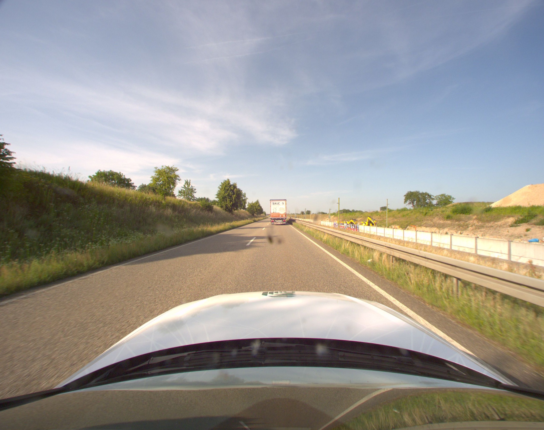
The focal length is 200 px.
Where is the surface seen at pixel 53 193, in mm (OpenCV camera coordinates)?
(-11851, -1064, 10861)

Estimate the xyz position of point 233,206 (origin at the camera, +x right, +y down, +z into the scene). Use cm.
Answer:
(-1031, -173, 4909)

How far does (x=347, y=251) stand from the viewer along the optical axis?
759 cm

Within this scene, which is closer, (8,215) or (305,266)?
(305,266)

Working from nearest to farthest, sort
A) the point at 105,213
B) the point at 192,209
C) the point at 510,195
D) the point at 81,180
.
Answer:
the point at 105,213 → the point at 81,180 → the point at 192,209 → the point at 510,195

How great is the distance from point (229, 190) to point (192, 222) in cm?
2522

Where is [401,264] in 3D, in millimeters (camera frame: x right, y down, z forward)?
(3296, 1298, 5338)

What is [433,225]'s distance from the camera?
53.3m

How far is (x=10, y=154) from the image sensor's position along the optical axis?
874 centimetres

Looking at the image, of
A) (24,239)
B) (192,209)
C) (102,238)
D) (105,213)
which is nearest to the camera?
(24,239)

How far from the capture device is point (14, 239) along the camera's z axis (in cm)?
736

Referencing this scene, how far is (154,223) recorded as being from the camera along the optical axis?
15995 millimetres

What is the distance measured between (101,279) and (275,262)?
4.71m

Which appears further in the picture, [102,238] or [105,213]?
[105,213]

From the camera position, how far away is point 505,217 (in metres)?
43.6

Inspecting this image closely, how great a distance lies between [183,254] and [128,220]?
24.4 feet

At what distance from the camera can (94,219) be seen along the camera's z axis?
449 inches

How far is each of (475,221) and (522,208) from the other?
7.62 metres

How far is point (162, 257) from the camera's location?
26.7 ft

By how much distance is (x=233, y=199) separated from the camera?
47120mm

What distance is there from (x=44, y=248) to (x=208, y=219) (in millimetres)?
21236

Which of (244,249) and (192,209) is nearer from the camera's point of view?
(244,249)

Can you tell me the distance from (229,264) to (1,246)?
7745 mm
